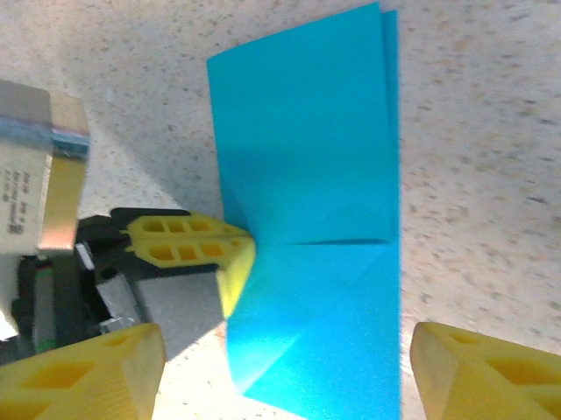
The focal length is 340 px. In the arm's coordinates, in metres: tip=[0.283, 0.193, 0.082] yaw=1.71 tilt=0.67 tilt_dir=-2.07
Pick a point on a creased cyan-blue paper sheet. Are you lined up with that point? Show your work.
Creased cyan-blue paper sheet: pixel (304, 95)
Spot straight below the gripper: (374, 279)
Error right in the picture: about -0.033 m
Error up in the picture: about 0.085 m
Picture right, in the arm's axes = (cos(yaw), sin(yaw)) = (cos(1.71), sin(1.71)) = (-0.139, 0.990)
Picture up, in the arm's axes = (-sin(yaw), cos(yaw)) = (-0.990, -0.139)
Move = error right * picture right + error up * picture up = -0.033 * (-0.139, 0.990) + 0.085 * (-0.990, -0.139) = (-0.080, -0.044) m
Target = tip + move = (0.283, 0.193) + (-0.080, -0.044) = (0.203, 0.149) m
Length of the move = sqrt((-0.080)^2 + (-0.044)^2) = 0.091 m
Lined up (within 0.02 m)? 0.091 >= 0.02, so no
